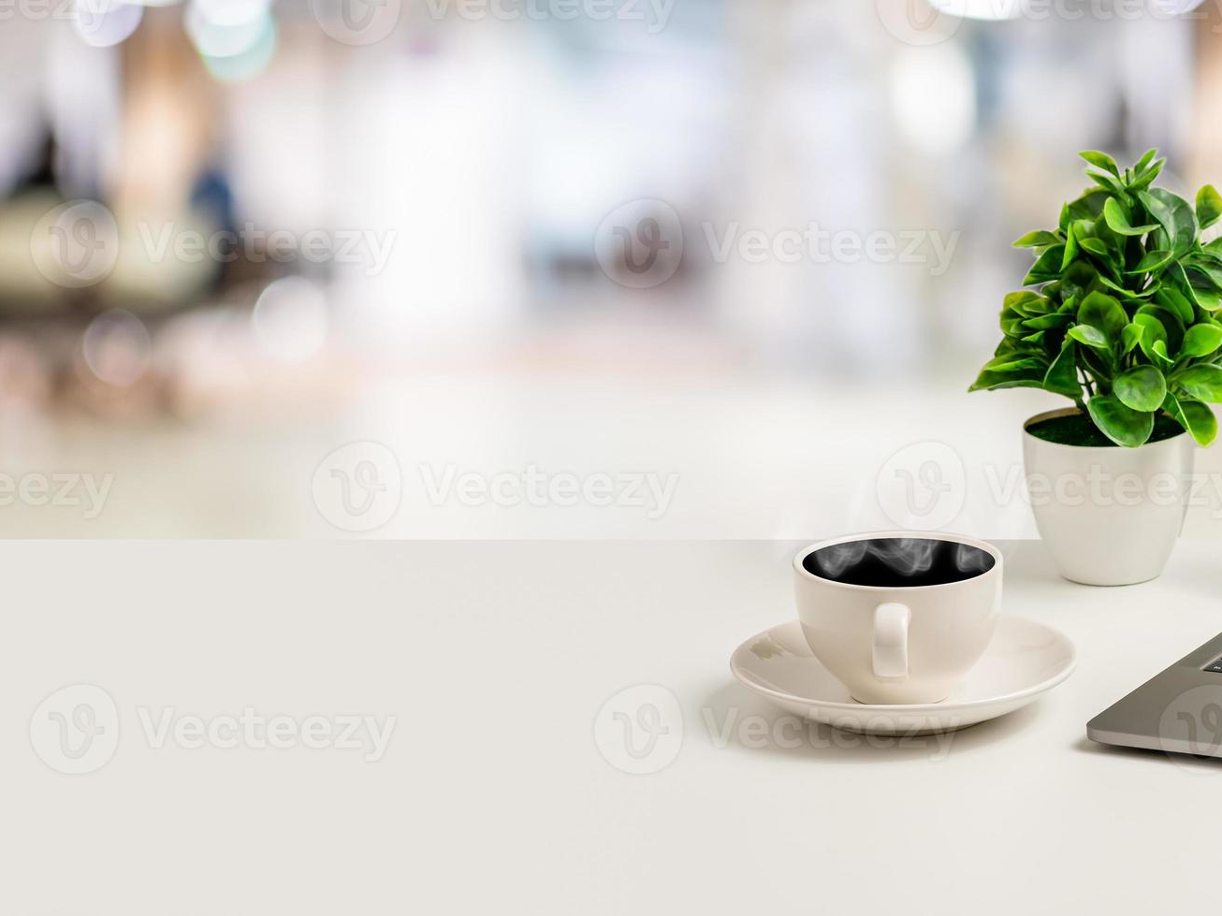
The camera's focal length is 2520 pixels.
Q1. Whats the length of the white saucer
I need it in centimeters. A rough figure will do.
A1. 14 cm

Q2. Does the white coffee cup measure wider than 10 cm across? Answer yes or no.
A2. no

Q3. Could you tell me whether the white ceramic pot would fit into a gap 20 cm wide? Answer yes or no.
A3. yes

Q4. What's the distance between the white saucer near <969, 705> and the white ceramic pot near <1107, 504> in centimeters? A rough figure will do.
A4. 27 cm

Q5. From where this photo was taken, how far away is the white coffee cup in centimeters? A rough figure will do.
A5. 98 cm

